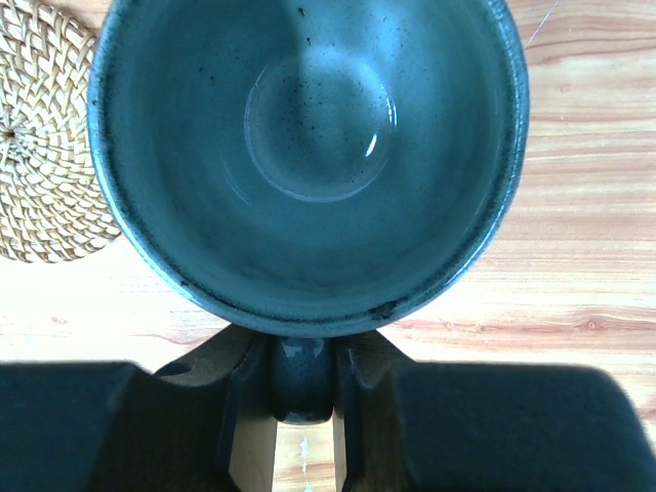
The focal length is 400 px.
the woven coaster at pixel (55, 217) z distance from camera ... 170 millimeters.
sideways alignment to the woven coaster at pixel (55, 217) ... 110 millimeters left.
